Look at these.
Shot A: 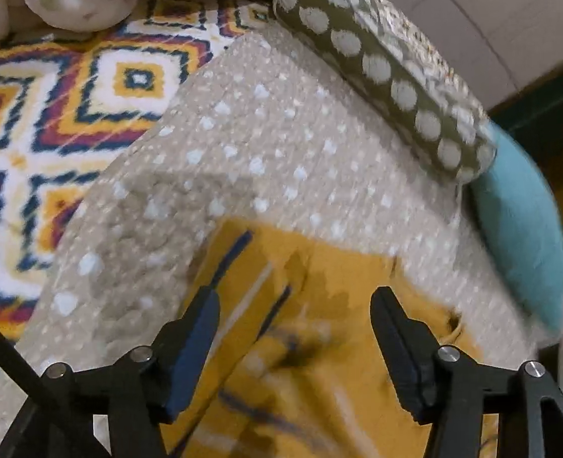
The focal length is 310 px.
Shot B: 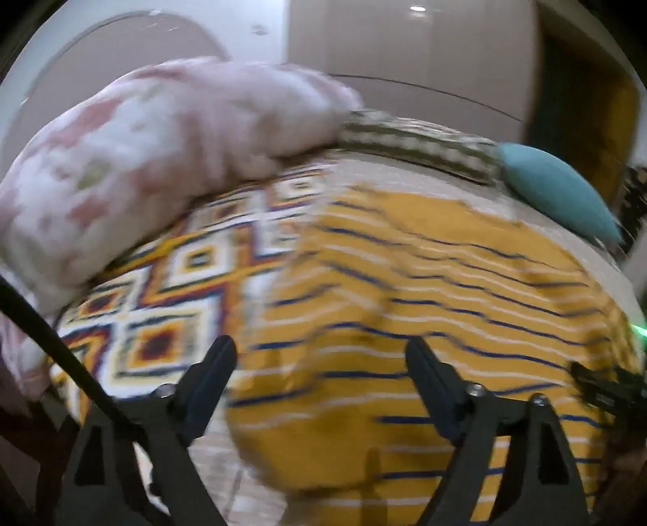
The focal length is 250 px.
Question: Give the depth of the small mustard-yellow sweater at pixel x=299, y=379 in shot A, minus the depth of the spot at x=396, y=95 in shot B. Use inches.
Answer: -55.7 in

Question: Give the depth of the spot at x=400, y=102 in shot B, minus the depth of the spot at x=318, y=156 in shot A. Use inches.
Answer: 51.5 in

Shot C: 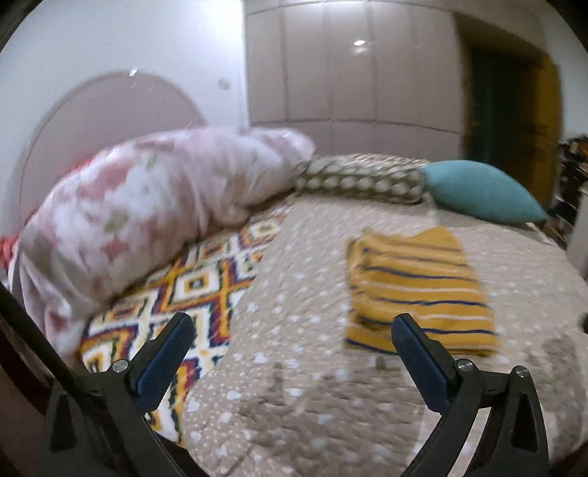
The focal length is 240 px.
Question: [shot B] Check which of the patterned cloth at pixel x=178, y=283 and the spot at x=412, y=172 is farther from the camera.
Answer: The spot at x=412, y=172

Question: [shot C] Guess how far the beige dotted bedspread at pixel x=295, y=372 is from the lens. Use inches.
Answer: 9.0 in

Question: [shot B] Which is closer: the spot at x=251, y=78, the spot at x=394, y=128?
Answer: The spot at x=251, y=78

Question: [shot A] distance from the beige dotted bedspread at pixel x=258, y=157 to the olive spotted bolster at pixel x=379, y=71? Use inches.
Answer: 8.9 in

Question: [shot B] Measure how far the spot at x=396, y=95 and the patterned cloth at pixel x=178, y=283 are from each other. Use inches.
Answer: 82.9 in

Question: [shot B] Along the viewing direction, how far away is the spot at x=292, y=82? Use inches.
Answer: 14.8 in

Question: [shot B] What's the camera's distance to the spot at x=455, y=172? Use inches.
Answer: 19.5 in

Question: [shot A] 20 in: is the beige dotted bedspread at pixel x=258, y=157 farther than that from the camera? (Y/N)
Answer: N

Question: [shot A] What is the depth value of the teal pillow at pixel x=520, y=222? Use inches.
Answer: 15.3 in

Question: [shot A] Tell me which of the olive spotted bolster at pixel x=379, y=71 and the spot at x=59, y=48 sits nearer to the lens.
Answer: The spot at x=59, y=48

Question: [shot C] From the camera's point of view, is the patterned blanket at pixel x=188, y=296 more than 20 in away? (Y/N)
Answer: N

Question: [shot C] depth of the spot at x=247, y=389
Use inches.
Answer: 8.1 in

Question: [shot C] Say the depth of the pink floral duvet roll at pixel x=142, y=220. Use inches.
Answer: 14.5 in

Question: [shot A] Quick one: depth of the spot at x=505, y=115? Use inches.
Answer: 89.5 in

